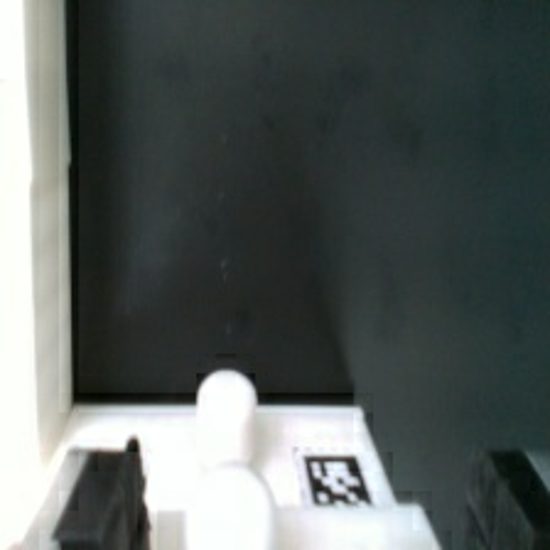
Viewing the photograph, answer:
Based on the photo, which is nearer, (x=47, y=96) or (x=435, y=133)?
(x=47, y=96)

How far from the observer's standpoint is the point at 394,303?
163 mm

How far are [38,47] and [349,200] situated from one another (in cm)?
10.9

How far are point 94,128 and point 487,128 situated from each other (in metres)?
0.152

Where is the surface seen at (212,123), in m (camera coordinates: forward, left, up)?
(0.143, 0.025, 0.030)

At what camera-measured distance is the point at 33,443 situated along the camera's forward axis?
12.3 cm

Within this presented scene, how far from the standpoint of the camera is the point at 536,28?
0.156m

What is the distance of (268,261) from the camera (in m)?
0.153

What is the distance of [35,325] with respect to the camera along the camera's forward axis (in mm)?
119

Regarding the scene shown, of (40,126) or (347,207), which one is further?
(347,207)

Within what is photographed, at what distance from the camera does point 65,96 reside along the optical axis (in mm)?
133

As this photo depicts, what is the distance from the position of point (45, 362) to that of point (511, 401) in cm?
19.1

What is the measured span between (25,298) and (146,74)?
56 mm

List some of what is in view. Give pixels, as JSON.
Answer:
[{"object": "tag", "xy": [337, 480]}, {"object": "round knob", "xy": [227, 408]}]

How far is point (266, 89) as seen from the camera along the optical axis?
144mm

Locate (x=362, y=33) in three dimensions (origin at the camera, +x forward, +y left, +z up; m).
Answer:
(0.146, -0.031, 0.050)

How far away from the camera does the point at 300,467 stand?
13.0 centimetres

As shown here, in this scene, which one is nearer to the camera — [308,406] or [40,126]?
[40,126]
